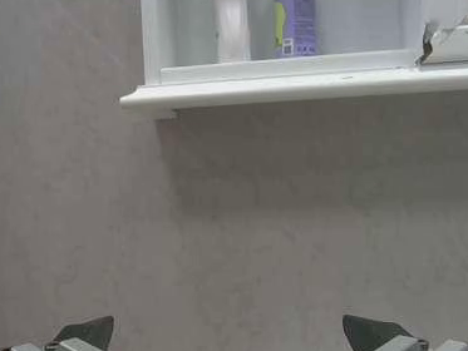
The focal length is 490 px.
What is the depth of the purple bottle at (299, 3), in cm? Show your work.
Actual span ≈ 4.0 cm
Opposite edges: (275, 3), (314, 3)
Span in the image = 314 − 275 = 39 px
Distance = focal length × actual span / span in the image = 490 × 4.0 / 39 = 50.3 cm
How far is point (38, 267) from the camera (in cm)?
64.6
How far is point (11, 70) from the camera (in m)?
0.626
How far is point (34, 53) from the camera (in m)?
0.620
